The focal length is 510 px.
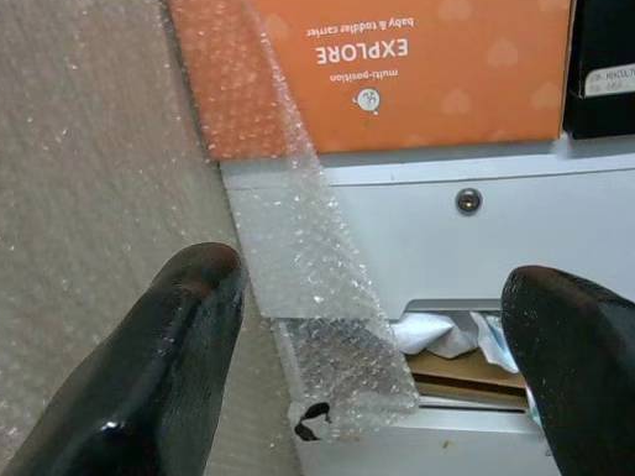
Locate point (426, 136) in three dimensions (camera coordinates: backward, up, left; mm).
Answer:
(-379, 77, -83)

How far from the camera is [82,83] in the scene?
27.3cm

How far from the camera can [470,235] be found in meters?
0.42

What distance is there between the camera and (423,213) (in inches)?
16.43

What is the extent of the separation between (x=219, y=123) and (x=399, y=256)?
0.19 metres

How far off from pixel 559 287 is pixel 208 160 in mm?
361

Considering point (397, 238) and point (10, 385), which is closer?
point (10, 385)

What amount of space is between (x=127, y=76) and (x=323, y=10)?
0.450 ft

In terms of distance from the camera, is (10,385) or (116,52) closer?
(10,385)

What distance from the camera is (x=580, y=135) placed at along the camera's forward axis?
0.35 metres

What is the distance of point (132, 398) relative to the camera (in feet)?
0.19

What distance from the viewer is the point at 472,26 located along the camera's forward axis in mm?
336

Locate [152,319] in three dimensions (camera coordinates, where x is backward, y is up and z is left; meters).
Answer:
(-0.070, -0.011, 0.022)

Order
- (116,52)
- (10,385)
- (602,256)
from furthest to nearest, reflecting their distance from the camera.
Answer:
(602,256) → (116,52) → (10,385)

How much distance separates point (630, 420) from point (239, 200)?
0.40m

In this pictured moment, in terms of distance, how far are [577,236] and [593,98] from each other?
117 mm

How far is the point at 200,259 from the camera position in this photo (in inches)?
3.61

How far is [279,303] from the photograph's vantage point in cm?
48.1

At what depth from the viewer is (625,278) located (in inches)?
16.20

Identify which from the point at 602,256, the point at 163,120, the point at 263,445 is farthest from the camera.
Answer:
the point at 263,445

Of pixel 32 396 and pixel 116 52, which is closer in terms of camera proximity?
pixel 32 396

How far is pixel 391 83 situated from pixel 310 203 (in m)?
0.12

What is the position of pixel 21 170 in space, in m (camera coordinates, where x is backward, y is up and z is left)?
(-0.234, 0.031, 0.133)
